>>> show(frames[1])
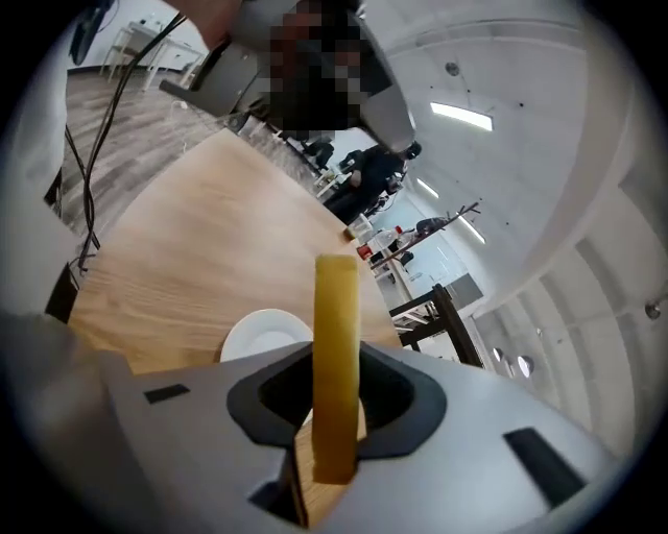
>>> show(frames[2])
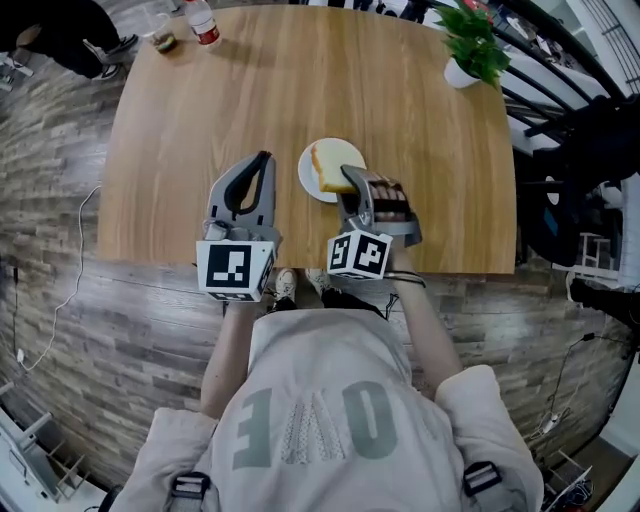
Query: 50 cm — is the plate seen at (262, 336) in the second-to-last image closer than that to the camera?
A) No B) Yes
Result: B
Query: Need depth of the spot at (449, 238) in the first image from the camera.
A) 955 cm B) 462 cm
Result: B
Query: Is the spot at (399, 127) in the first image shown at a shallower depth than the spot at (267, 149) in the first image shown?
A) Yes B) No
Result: A
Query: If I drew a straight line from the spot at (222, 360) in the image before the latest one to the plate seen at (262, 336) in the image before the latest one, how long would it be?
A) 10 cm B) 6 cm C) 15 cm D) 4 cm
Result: B
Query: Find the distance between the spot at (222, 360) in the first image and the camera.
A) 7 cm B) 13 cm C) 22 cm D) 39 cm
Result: B
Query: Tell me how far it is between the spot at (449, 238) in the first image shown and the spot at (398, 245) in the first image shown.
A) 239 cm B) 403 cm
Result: A
